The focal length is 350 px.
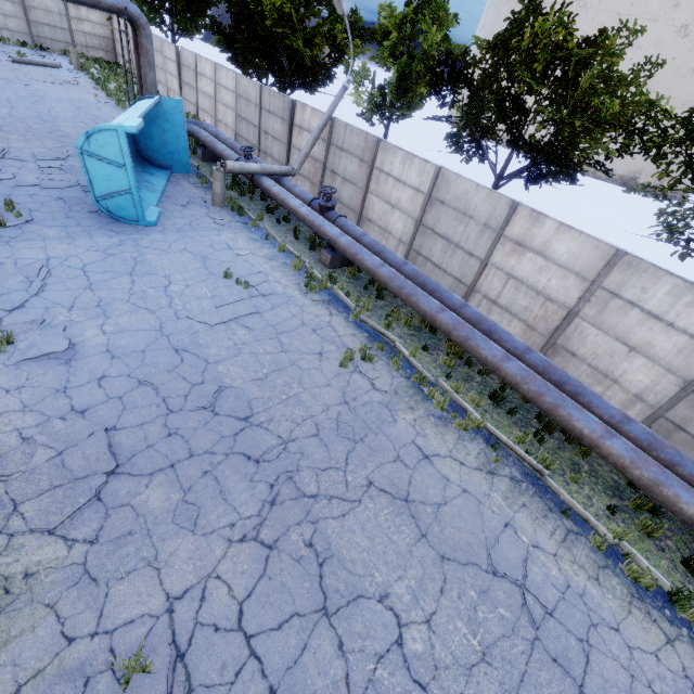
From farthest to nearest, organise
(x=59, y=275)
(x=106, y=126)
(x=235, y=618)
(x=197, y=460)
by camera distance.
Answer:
1. (x=106, y=126)
2. (x=59, y=275)
3. (x=197, y=460)
4. (x=235, y=618)

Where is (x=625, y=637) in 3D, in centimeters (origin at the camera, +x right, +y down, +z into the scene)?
(423, 441, 528)

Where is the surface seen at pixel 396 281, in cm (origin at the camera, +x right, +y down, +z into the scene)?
(141, -187, 988)

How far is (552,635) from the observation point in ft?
16.6

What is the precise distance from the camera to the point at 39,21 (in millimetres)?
29656

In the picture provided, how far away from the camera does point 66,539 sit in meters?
4.57

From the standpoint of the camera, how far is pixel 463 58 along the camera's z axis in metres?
13.6

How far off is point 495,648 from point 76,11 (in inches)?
1956

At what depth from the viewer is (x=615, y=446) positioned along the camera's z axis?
6.71m

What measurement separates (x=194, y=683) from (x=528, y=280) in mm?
10839

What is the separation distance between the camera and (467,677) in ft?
14.6

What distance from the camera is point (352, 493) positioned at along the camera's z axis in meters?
5.99

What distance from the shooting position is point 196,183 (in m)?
15.2

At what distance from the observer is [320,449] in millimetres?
6512

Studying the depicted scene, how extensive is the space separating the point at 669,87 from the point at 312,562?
82359 mm

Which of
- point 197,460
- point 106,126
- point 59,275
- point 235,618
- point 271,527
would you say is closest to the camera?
point 235,618

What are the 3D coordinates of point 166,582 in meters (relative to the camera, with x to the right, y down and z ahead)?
(-2.33, 3.04, 4.47)

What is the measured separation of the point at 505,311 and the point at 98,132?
12734mm

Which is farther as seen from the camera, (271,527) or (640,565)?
(640,565)

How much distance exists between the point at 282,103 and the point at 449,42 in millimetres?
8545

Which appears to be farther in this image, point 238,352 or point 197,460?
point 238,352

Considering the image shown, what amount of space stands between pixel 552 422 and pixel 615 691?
468 cm

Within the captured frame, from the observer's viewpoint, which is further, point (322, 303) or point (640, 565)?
point (322, 303)
